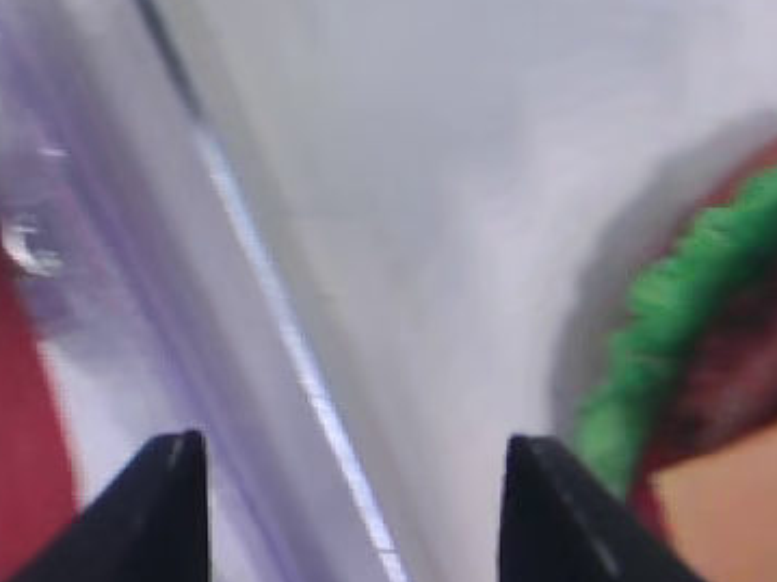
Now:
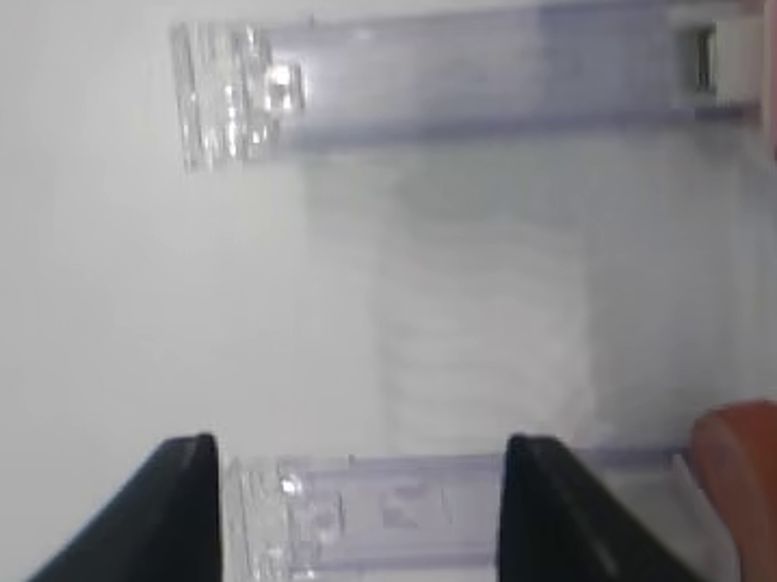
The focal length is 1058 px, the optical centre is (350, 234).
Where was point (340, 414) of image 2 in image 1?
out of view
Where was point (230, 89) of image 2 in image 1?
out of view
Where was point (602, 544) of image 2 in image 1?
on the gripper
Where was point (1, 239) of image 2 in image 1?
out of view
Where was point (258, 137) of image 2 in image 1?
out of view
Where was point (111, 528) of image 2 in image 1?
on the gripper
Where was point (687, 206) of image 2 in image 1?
out of view
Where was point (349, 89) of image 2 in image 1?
out of view
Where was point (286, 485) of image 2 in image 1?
out of view
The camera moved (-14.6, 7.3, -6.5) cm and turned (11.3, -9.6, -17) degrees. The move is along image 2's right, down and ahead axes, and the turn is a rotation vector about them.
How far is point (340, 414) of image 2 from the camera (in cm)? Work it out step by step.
In image 1: out of view, so can't triangulate
Estimated depth ≈ 30.3 cm
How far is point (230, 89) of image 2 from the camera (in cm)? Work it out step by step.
In image 1: out of view, so can't triangulate
Estimated depth ≈ 28.5 cm
